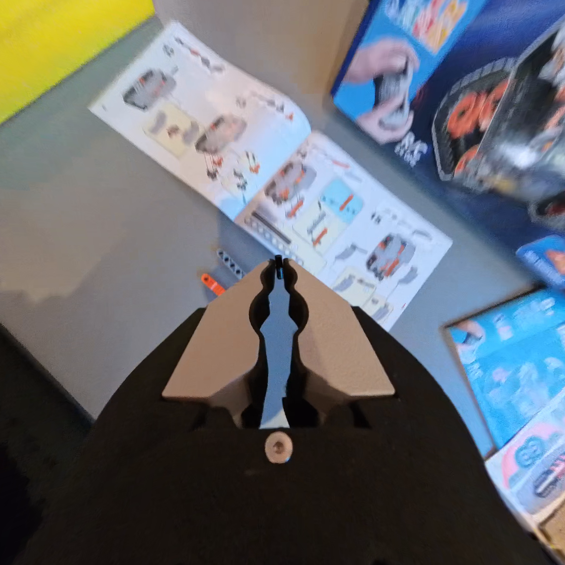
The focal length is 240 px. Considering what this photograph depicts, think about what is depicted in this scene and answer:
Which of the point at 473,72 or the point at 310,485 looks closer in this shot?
the point at 310,485

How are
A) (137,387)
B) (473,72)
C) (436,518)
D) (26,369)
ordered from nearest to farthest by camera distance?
(436,518)
(137,387)
(473,72)
(26,369)

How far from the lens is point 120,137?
234mm

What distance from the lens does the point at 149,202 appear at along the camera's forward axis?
0.231 m

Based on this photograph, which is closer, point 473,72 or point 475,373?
point 473,72

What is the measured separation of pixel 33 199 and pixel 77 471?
28.6 cm

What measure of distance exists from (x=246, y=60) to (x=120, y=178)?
178 millimetres

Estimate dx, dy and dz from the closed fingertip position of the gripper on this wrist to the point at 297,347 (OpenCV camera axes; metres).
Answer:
(0.007, 0.035, -0.075)

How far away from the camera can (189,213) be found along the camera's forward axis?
0.232 meters

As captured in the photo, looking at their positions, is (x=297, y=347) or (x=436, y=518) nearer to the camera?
(x=436, y=518)

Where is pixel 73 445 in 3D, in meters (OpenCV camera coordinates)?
(-0.171, 0.134, 0.194)

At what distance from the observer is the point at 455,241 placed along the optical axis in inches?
9.54

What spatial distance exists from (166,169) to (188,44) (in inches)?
5.33

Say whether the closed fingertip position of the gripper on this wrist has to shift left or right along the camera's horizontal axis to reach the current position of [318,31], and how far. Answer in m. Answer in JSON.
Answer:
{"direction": "right", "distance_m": 0.040}

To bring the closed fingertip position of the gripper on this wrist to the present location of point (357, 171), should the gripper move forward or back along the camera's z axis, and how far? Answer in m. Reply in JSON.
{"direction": "forward", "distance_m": 0.085}

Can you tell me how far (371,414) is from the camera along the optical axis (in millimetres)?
60

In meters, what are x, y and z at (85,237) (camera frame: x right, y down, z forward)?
(-0.187, -0.042, 0.225)

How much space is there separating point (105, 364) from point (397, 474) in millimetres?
254

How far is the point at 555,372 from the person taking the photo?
0.762 ft

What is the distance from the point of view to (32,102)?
23.2cm

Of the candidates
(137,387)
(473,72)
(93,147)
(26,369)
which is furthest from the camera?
(93,147)

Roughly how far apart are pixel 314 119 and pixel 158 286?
0.230m

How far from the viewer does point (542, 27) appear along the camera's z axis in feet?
0.440

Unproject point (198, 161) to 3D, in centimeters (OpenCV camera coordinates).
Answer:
(-8.0, -11.5, 22.6)

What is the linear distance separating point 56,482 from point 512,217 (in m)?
0.431

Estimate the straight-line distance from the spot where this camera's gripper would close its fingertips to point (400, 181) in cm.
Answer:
17.9

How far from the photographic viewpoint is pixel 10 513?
0.607 ft
